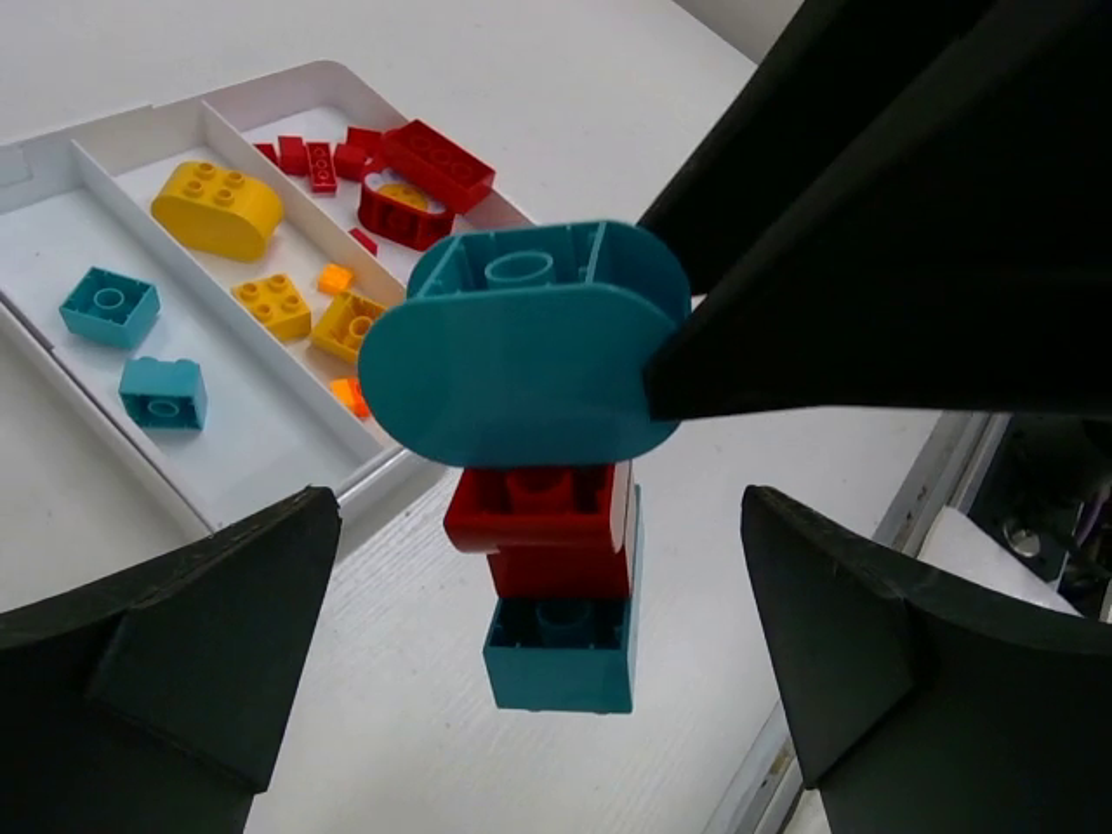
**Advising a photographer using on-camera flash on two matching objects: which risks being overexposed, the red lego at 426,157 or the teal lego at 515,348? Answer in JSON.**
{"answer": "the teal lego"}

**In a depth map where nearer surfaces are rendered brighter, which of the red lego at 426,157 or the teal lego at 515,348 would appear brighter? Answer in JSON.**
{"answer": "the teal lego"}

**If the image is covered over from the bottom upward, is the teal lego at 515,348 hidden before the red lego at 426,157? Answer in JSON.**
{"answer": "yes"}

